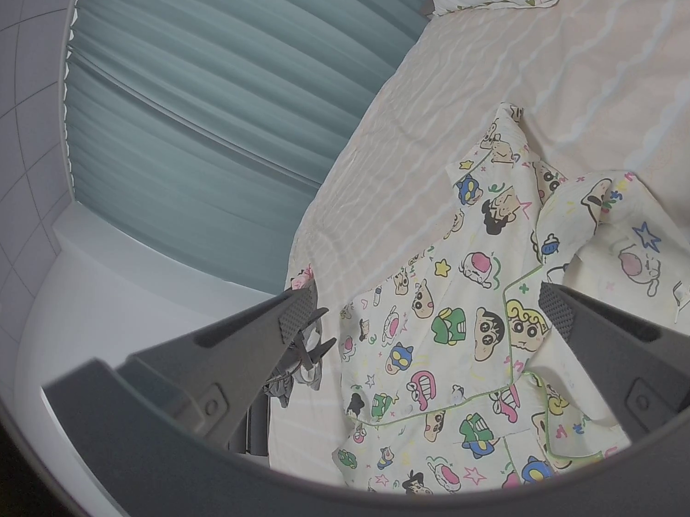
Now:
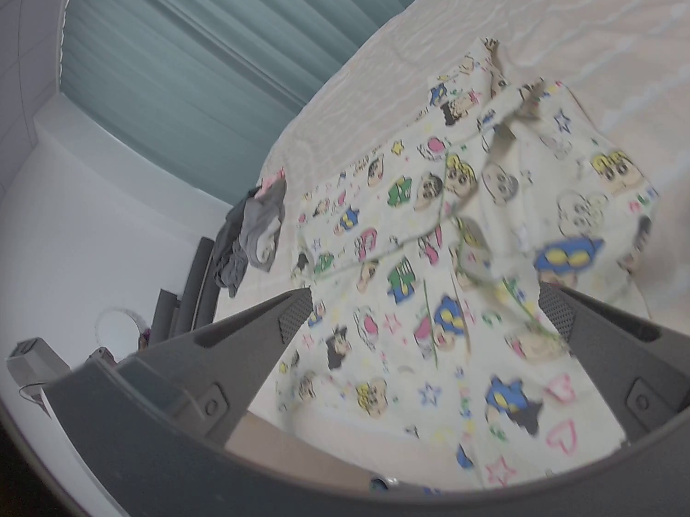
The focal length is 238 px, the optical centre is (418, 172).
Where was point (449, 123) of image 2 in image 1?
[492, 230]
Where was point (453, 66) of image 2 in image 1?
[472, 145]
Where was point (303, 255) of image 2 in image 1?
[356, 395]
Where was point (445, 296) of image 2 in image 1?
[532, 458]
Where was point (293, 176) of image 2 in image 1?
[322, 278]
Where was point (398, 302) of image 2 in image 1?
[477, 456]
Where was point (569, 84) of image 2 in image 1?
[638, 171]
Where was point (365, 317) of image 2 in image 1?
[442, 466]
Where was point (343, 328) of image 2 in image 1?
[418, 474]
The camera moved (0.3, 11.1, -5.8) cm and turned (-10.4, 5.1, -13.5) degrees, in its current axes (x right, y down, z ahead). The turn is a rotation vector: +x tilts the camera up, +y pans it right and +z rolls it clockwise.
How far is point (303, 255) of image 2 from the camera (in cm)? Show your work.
Match in image 1: (356, 395)
Lens distortion: too large to triangulate
Depth ≈ 39.6 cm
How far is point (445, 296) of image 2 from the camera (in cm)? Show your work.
Match in image 1: (532, 458)
Lens distortion: too large to triangulate
Depth ≈ 21.8 cm
